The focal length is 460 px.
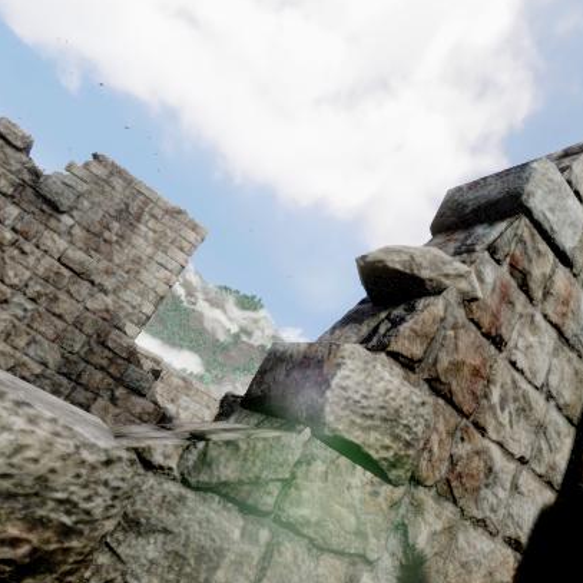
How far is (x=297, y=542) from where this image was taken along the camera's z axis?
6.04 feet

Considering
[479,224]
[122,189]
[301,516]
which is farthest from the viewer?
[122,189]

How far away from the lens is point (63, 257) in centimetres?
1003

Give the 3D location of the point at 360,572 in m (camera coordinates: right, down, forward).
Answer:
(0.32, 1.30, 1.99)

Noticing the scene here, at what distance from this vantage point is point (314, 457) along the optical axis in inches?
76.1

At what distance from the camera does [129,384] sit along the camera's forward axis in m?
10.3

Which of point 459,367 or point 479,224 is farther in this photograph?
point 479,224

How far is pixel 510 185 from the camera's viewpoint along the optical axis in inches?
124

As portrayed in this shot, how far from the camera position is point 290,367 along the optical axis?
7.72ft

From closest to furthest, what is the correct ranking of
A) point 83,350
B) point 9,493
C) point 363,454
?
point 9,493 < point 363,454 < point 83,350

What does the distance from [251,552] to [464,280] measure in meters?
1.76

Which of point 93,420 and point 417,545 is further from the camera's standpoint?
point 417,545

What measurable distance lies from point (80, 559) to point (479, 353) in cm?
217

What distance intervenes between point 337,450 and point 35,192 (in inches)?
395

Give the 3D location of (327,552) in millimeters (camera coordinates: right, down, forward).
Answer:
(159, 1146, 1910)

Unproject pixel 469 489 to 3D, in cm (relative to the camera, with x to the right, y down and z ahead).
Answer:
(100, 111, 243)

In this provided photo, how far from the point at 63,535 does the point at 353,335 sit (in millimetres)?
1684

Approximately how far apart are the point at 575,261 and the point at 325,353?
225 centimetres

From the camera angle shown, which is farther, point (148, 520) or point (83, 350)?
point (83, 350)

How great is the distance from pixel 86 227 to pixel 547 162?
14.6 metres

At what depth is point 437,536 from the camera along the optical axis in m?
2.27

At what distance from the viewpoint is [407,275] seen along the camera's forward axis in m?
2.59

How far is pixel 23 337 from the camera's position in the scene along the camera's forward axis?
31.1ft
